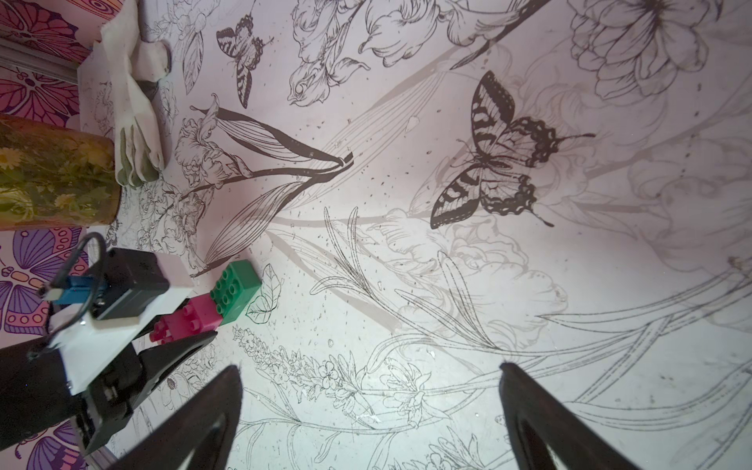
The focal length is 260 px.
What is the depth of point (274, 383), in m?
0.261
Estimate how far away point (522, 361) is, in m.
0.152
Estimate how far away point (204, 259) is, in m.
0.317
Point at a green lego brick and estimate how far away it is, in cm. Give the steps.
Position in the image: (239, 282)
Opposite edges: (217, 311), (251, 266)
Size in the image = sqrt((251 - 217)^2 + (311 - 266)^2) = 56 px
Real size ≈ 5.5 cm
Distance from the camera = focal length * real size / size in the image = 260 * 5.5 / 56 = 25.5 cm
